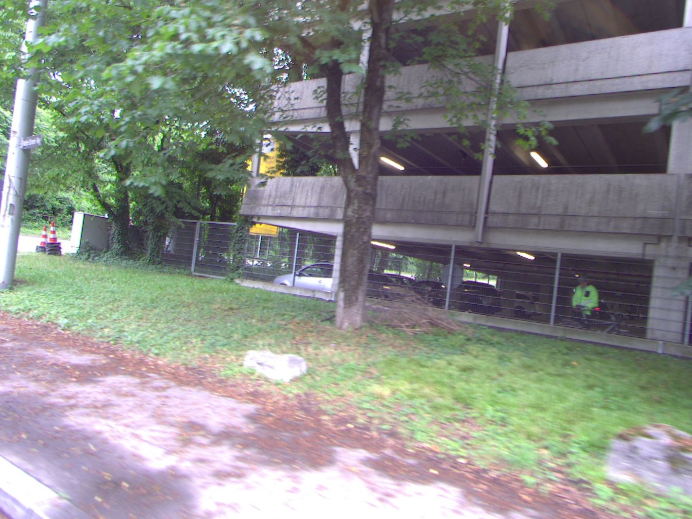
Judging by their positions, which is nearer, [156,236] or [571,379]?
[571,379]

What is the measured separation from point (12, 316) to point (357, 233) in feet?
17.8

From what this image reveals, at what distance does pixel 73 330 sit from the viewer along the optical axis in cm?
717

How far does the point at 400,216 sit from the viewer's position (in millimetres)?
12842

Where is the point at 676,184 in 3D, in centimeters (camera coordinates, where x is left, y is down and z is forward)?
(-646, -142, 934)

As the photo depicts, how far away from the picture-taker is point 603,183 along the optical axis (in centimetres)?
1012

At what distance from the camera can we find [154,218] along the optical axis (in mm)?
18797

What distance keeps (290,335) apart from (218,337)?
1.04 metres

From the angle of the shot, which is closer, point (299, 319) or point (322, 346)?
point (322, 346)

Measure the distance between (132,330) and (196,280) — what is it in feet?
26.7

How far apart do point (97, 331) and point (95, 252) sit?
45.0 feet

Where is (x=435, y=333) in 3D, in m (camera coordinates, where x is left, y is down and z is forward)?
(-1.50, 1.18, 8.17)

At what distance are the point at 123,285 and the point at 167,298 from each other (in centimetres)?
309

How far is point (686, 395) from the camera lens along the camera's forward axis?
5.54m

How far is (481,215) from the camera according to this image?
1147 cm

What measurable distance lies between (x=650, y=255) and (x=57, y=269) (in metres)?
14.3

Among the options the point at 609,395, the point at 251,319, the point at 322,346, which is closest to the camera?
the point at 609,395

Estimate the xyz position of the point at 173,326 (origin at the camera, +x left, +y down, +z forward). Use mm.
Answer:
(2671, 1007, 8021)

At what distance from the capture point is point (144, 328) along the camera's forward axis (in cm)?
758

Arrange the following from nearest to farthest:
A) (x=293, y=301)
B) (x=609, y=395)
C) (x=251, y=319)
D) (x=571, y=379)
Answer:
(x=609, y=395)
(x=571, y=379)
(x=251, y=319)
(x=293, y=301)

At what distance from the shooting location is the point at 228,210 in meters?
24.4

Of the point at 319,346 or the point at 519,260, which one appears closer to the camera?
the point at 319,346

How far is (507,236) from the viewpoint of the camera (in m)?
11.3
